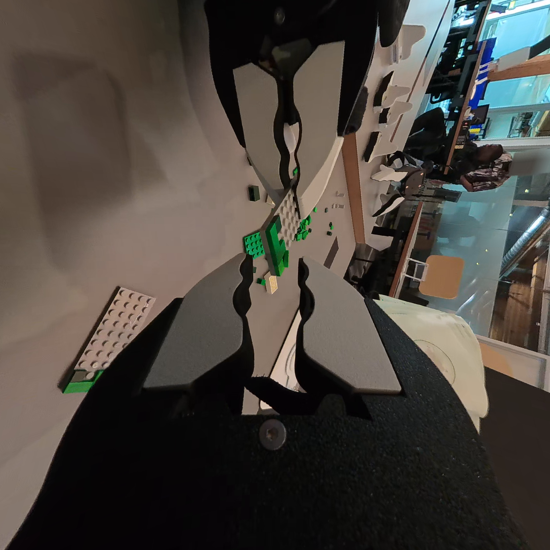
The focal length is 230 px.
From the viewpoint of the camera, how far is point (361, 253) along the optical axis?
367.3 cm

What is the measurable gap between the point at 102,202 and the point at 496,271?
194.10 inches

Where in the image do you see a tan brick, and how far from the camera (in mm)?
(273, 282), 351 mm

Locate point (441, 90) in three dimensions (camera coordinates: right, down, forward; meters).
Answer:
(2.218, -2.451, 3.073)

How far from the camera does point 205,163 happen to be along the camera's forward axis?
0.22 meters

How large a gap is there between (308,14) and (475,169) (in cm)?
413.2

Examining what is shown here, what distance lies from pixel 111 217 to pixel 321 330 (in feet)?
0.55

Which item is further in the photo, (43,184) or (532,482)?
(532,482)

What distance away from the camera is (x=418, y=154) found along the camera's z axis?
3052mm

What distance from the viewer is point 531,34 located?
368.1cm

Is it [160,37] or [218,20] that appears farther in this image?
[160,37]

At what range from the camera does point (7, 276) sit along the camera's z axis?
0.427ft

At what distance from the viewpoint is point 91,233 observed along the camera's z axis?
15.7 centimetres

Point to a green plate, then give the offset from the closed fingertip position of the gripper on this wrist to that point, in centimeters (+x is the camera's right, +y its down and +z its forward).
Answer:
(254, 245), offset (-2.7, -2.9, 15.7)

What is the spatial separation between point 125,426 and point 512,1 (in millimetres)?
7050

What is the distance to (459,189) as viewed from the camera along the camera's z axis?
14.050ft

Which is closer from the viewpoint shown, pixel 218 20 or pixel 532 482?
pixel 218 20

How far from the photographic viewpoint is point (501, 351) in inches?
118.07

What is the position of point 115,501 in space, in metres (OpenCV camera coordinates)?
(-0.028, 0.040, 0.040)
